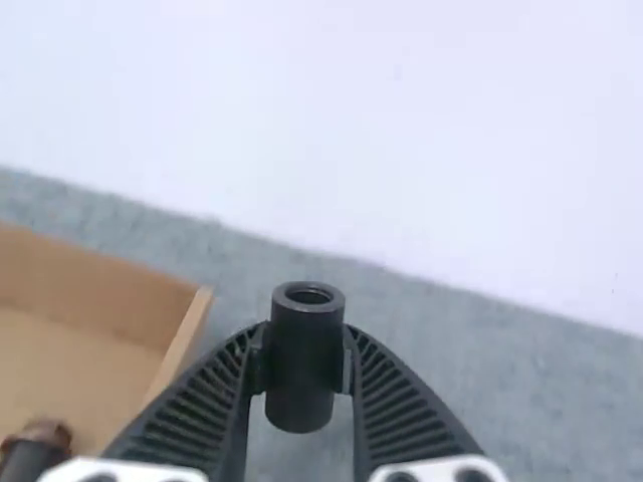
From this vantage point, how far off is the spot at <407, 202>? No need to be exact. 32 cm
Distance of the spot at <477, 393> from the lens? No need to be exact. 26 cm
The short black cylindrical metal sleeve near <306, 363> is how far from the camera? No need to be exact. 11 cm
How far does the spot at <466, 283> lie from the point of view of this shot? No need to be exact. 35 cm
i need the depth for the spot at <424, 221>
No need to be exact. 33 cm
